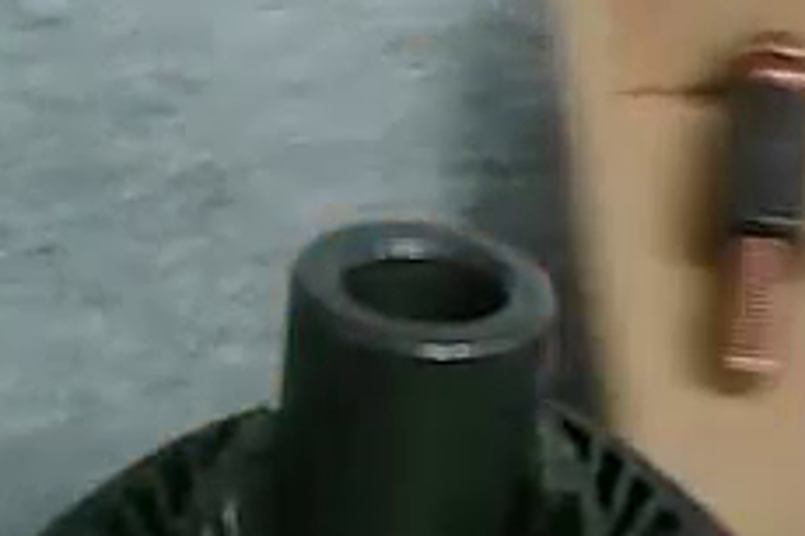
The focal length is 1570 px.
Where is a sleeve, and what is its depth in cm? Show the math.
Pixel: (411, 443)
Edges: (259, 454), (528, 520)
Size in pixels = sqrt((528 - 259)^2 + (520 - 454)^2) = 277 px
Real size: about 2.1 cm
Distance from the camera = focal length * real size / size in pixels = 1570 * 2.1 / 277 = 11.9 cm
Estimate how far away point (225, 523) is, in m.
0.11
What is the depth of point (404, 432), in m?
0.11
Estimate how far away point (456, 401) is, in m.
0.11
